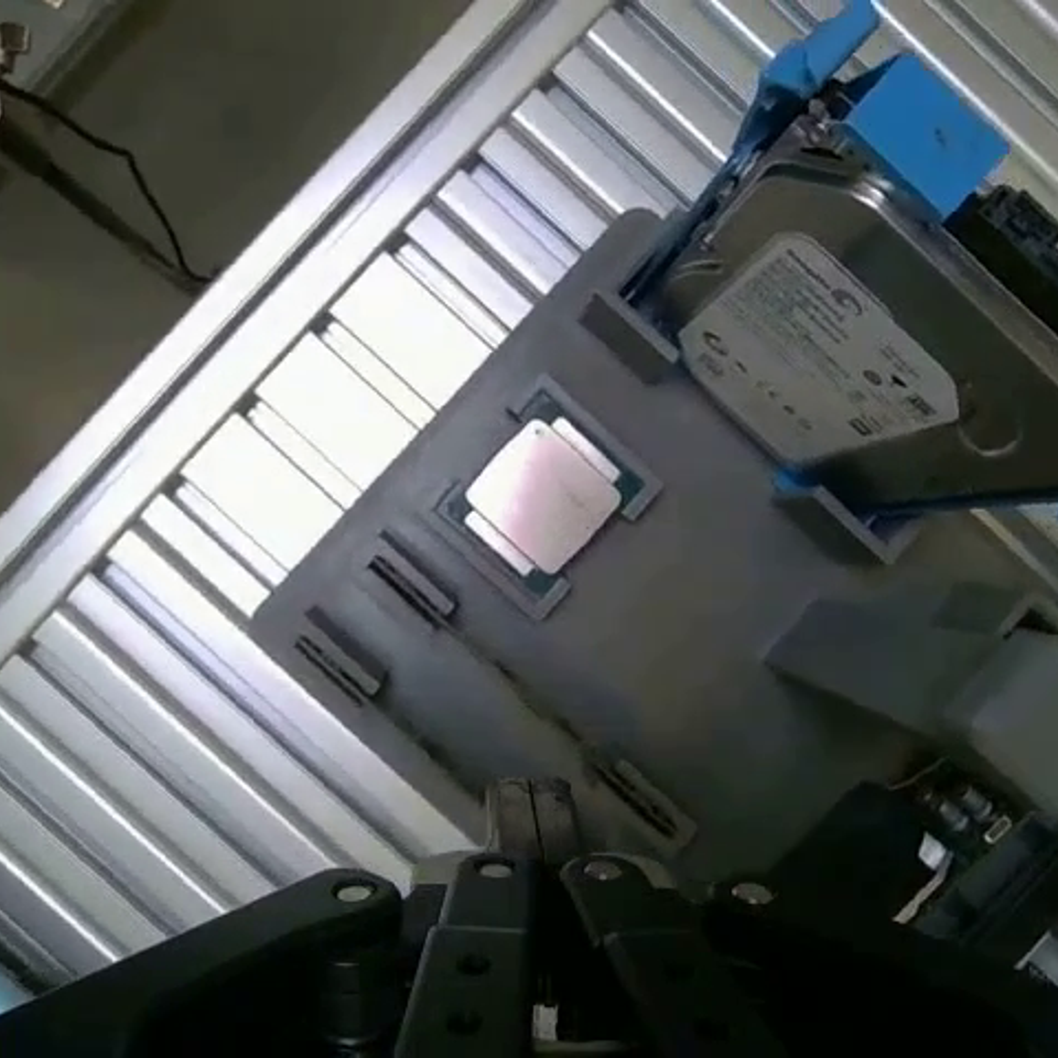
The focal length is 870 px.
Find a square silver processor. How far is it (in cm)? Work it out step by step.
Position in the image: (534, 492)
Opposite edges: (495, 551), (590, 447)
Size in pixels = sqrt((590 - 495)^2 + (551 - 447)^2) = 141 px
True size ≈ 4.8 cm
Distance = focal length * true size / size in pixels = 870 * 4.8 / 141 = 29.6 cm
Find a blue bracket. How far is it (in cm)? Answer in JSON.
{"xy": [924, 133], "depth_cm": 15.3}
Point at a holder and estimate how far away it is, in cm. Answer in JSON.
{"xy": [710, 574], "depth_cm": 30.7}
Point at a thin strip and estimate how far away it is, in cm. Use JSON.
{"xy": [521, 695], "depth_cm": 30.7}
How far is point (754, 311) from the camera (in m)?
0.228
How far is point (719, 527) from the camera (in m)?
0.307
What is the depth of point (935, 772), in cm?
26.3
